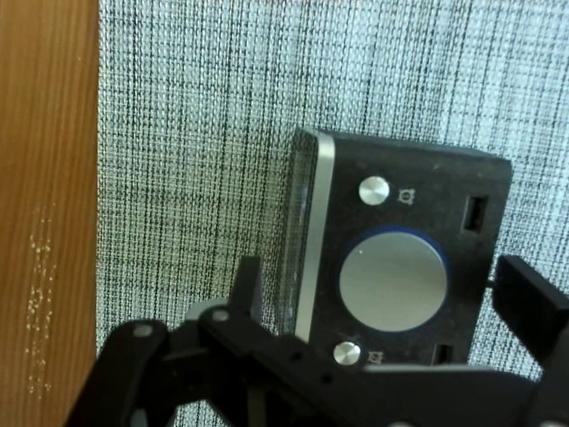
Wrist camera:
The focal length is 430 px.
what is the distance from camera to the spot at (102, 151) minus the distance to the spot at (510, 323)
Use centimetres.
7.4
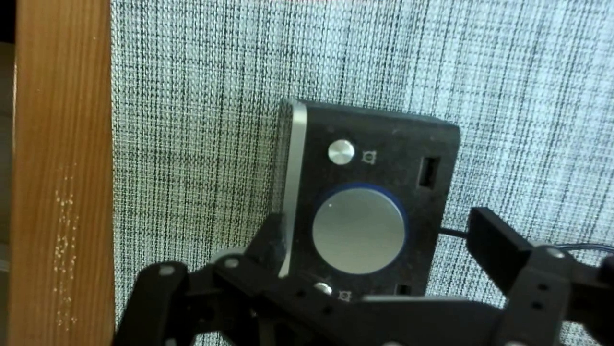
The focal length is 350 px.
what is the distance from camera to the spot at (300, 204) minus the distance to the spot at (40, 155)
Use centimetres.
-6.8
